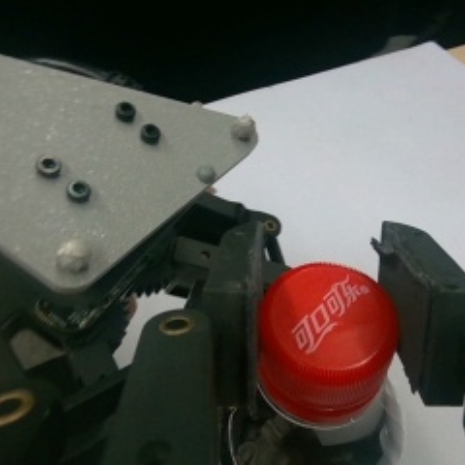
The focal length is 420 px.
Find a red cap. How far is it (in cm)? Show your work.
Position in the image: (326, 336)
Endpoints: (328, 264), (328, 427)
Span in the image = 427 - 264 = 163 px
True span ≈ 3.8 cm
Depth = focal length × true span / span in the image = 420 × 3.8 / 163 = 9.8 cm
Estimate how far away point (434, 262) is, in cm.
10.4
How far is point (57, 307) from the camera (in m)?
0.096
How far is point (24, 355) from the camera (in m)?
0.093
